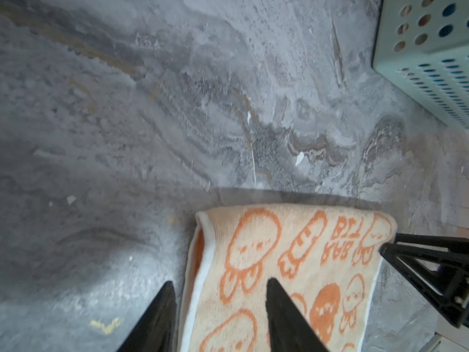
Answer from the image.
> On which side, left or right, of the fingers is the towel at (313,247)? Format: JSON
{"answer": "right"}
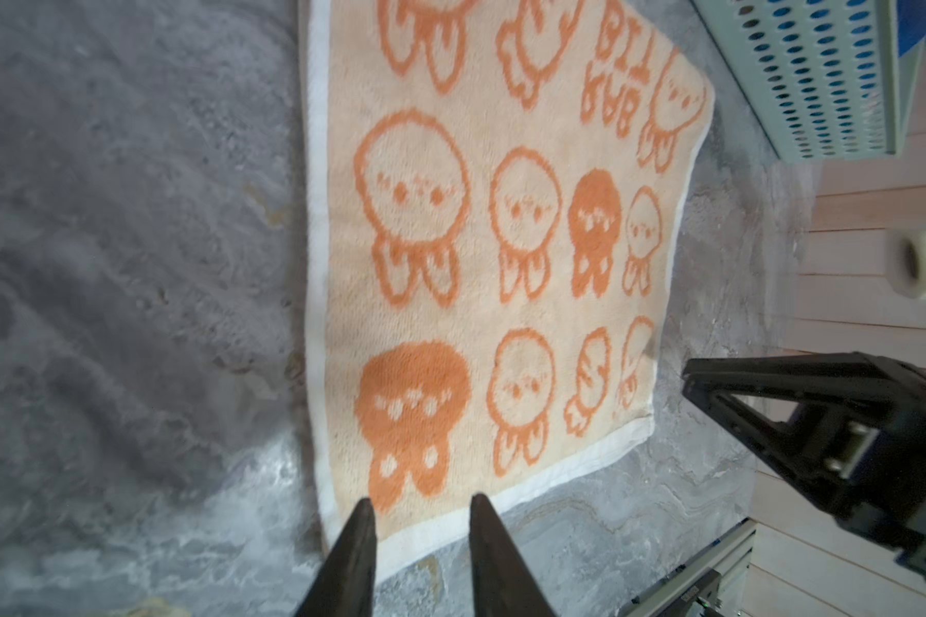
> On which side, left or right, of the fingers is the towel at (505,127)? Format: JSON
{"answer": "right"}
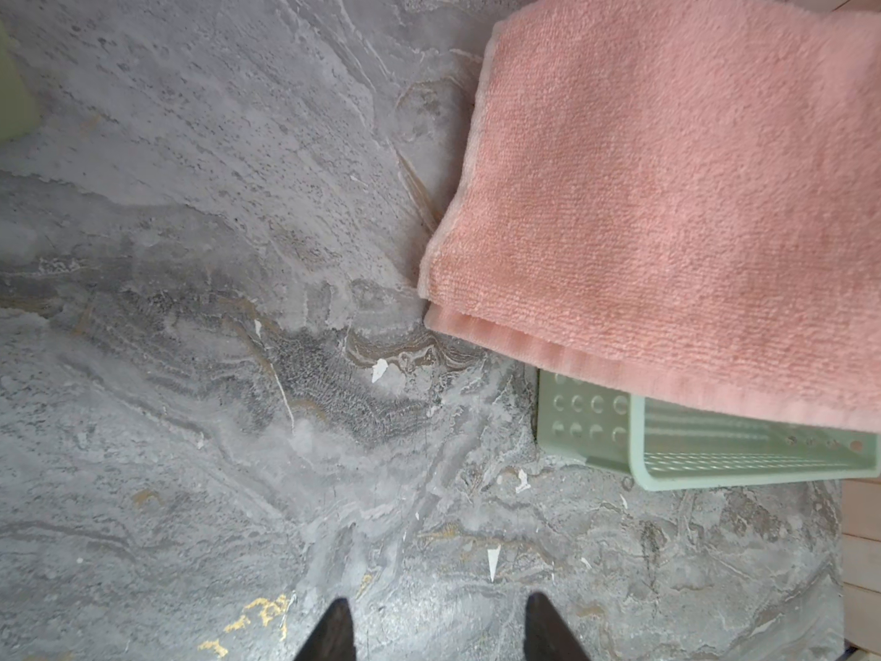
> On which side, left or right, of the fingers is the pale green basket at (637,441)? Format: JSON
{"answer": "right"}
